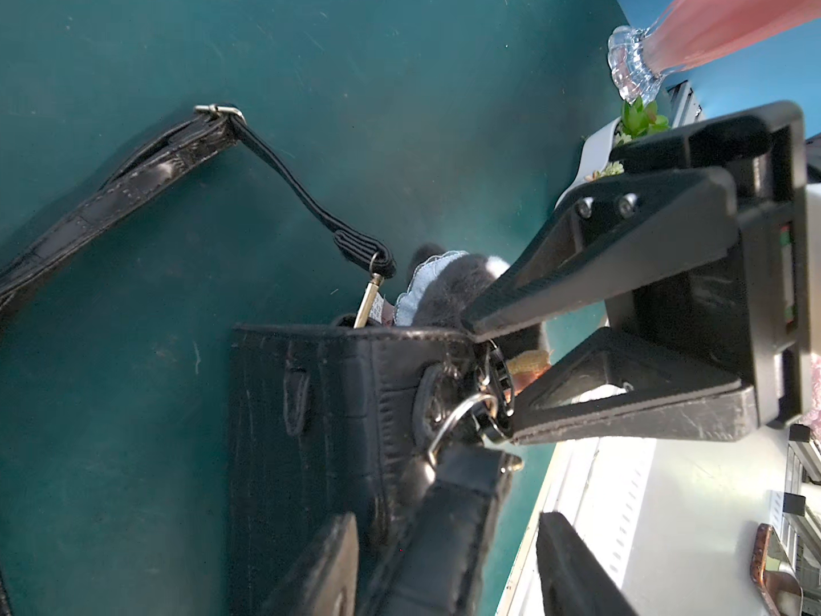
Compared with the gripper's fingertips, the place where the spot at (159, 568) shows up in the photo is lower.
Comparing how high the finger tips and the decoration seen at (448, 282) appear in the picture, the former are lower.
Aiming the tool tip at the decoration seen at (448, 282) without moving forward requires 0.2 centimeters left and 0.6 centimeters up.
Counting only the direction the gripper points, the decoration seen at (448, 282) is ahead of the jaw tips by 10.6 centimeters.
